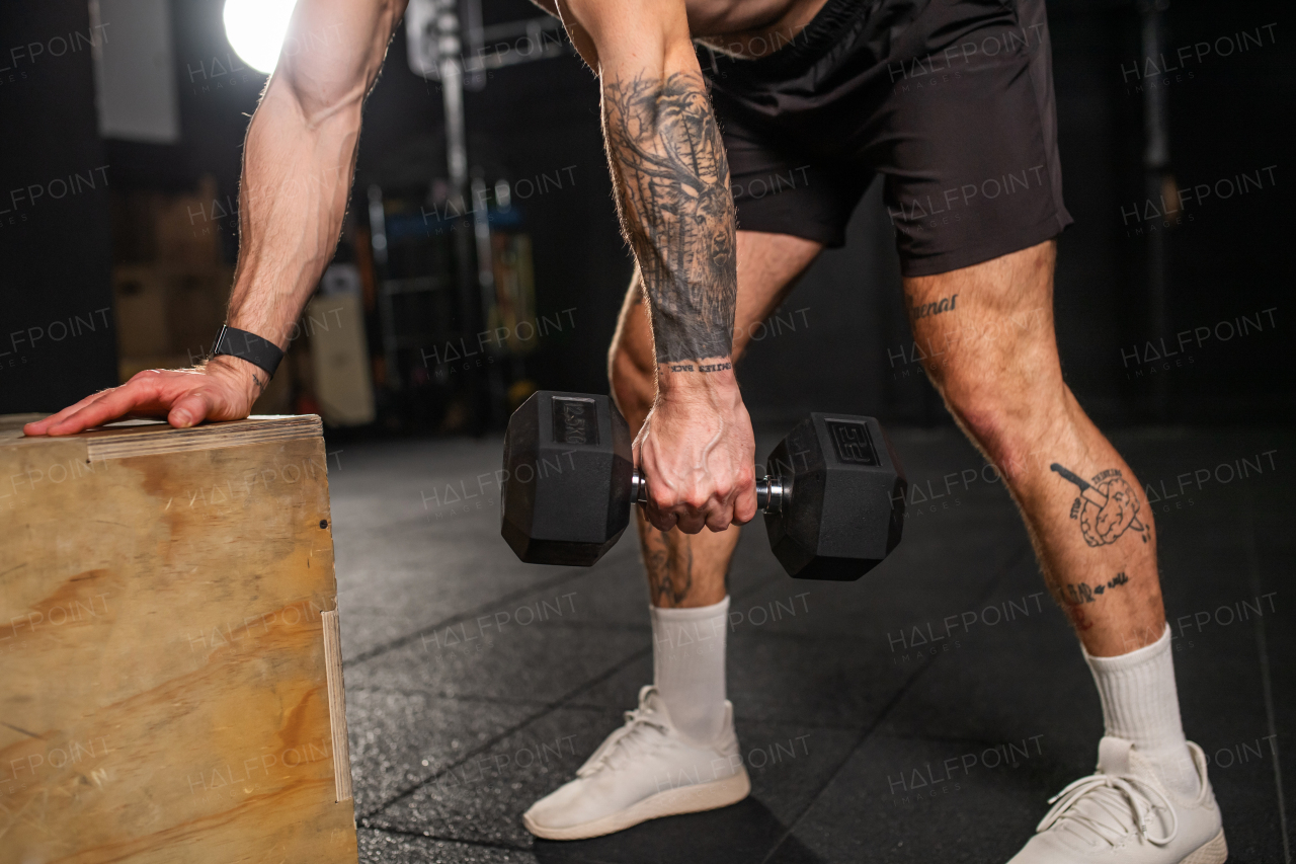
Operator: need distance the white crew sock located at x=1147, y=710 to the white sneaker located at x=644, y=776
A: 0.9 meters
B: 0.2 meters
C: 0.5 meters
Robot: C
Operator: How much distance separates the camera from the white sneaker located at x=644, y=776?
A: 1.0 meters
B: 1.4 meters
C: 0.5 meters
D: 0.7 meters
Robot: B
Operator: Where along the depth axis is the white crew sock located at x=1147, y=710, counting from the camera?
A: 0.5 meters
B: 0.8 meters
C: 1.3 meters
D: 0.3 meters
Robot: C
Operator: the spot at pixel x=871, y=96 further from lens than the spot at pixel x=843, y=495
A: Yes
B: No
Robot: A
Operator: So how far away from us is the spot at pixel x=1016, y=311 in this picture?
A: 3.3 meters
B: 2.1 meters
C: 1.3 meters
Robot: C
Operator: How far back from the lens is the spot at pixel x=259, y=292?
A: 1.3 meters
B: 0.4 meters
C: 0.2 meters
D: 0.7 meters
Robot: A
